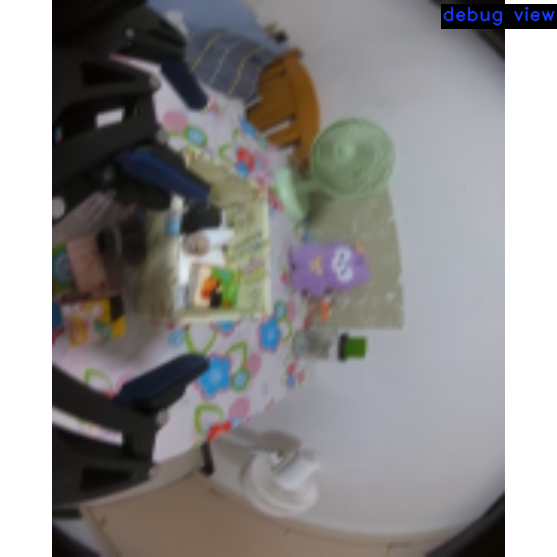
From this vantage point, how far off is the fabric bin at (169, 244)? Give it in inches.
It's about 7.3 in away.
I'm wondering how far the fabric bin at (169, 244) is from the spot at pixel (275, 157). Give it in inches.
They're about 19.8 in apart.
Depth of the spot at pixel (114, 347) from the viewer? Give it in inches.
Roughly 7.8 in from the viewpoint.
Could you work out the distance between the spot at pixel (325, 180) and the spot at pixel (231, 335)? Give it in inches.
Roughly 15.7 in.
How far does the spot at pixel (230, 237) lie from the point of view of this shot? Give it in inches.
12.8 in, roughly.
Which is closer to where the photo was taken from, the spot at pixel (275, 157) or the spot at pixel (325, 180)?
Looks like the spot at pixel (325, 180).
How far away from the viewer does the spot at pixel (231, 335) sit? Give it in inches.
About 14.5 in from the camera.
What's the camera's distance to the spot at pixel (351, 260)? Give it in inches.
It's 21.4 in away.
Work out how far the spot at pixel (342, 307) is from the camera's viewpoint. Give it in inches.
Its depth is about 24.1 in.
